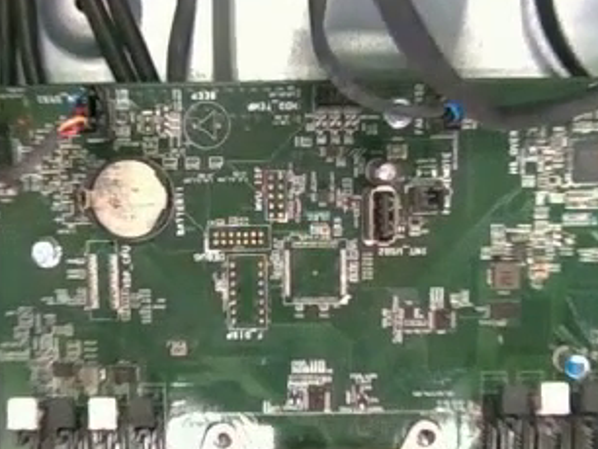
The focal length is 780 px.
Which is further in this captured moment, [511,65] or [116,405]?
[511,65]

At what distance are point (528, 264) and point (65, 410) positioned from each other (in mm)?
129

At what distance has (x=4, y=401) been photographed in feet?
0.680

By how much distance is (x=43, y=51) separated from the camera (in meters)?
0.223

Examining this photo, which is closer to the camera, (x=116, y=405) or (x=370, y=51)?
(x=116, y=405)

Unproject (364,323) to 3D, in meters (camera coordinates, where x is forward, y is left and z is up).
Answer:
(0.211, -0.018, -0.027)

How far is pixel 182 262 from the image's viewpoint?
0.687 ft

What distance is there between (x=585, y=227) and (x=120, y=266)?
127 mm

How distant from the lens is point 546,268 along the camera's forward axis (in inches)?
8.33

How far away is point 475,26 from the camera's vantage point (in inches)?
8.82

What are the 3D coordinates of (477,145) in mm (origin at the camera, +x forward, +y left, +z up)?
(211, -48, 21)

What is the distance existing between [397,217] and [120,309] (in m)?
0.079

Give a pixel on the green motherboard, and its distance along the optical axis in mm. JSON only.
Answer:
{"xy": [292, 266], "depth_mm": 210}

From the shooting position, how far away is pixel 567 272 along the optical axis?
0.213 metres

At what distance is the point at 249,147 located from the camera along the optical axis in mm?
209

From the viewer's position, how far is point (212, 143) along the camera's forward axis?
0.209 metres

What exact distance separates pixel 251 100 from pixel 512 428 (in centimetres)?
11.4
